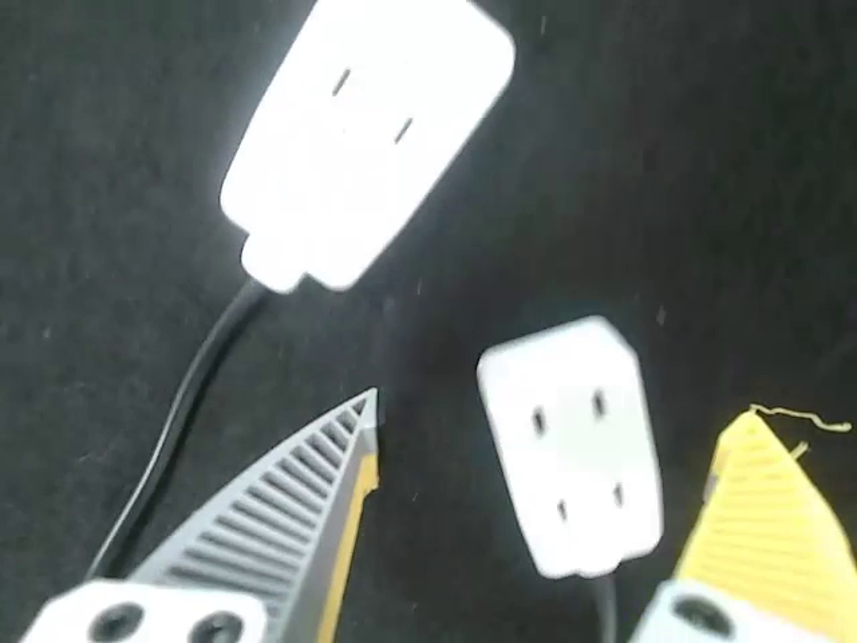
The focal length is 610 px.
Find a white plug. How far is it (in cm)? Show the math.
Location: (382, 87)
Opposite edges: (276, 77), (431, 190)
Apparent size = sqrt((431 - 276)**2 + (190 - 77)**2) = 192 px
Actual size ~ 3.0 cm
Distance = focal length * actual size / apparent size = 610 * 3.0 / 192 = 9.5 cm
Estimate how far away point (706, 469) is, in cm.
14.5
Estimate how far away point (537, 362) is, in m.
0.127
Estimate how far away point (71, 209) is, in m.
0.119
